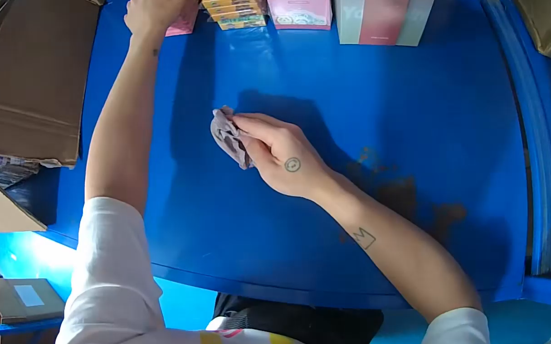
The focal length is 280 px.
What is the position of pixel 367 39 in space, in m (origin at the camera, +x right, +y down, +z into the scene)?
(0.140, -0.193, 0.365)

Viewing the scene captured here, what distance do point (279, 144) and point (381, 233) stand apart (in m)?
0.146

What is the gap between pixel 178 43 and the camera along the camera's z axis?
445mm

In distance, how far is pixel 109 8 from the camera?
531mm

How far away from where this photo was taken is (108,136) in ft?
0.814

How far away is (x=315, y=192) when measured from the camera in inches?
11.77

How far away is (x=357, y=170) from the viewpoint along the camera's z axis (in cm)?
35.0

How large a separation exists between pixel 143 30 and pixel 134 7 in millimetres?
60

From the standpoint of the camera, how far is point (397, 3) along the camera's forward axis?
0.284 metres

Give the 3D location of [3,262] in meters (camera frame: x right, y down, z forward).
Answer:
(-2.342, 0.831, 1.465)

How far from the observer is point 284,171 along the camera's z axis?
0.300 meters

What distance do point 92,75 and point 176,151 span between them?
312 millimetres

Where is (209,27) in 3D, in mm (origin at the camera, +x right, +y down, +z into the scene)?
(-110, -254, 436)

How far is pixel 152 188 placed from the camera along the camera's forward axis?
0.398 meters

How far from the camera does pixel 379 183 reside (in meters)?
0.341
